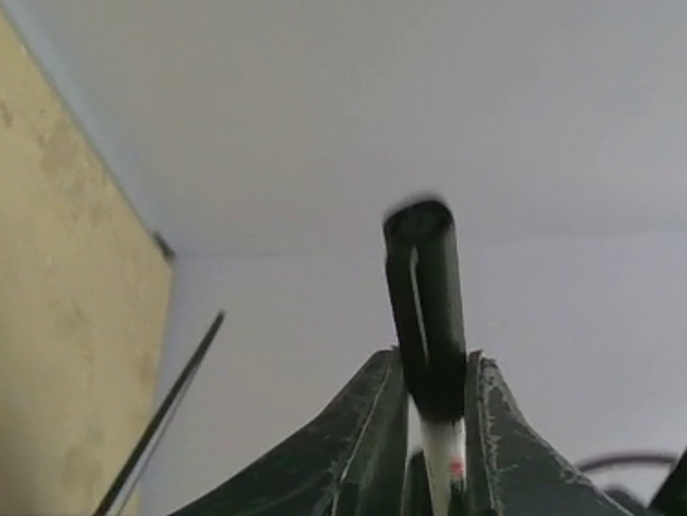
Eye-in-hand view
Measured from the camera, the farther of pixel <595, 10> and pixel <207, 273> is pixel <207, 273>.
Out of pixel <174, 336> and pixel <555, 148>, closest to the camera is pixel <555, 148>.
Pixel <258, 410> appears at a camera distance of 994 mm.
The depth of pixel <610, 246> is 1028 mm.
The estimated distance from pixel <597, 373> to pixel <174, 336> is 537 mm.
